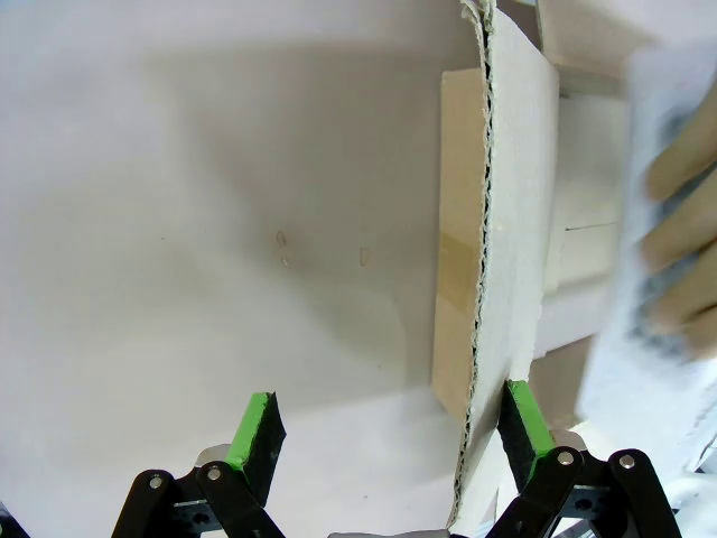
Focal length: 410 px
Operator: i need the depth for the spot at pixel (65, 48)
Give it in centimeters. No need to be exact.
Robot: 16 centimeters
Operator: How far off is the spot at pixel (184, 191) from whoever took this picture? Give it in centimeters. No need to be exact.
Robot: 22 centimeters
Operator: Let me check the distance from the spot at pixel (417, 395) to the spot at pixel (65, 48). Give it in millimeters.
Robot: 359 millimeters
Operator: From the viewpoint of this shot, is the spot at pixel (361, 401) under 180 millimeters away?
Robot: no
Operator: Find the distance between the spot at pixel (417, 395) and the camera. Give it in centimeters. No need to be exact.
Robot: 33 centimeters
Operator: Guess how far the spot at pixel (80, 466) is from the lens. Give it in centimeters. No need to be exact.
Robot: 25 centimeters
